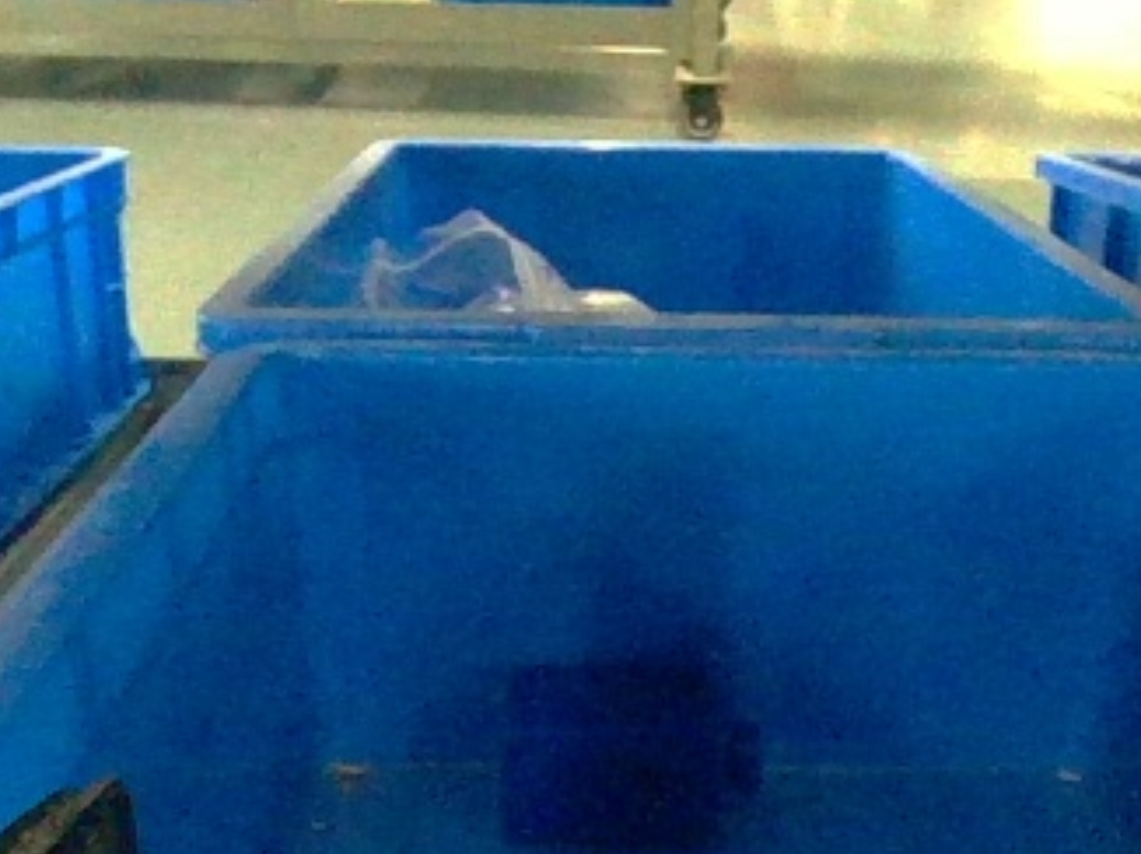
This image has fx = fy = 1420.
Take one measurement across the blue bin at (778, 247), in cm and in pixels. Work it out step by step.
Real size: about 34.3 cm
Endpoints: (278, 246), (1066, 249)
Size in the image = sqrt((1066 - 278)^2 + (249 - 246)^2) = 788 px
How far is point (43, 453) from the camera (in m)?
0.783
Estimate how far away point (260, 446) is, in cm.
44.2
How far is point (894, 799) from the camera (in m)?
0.496
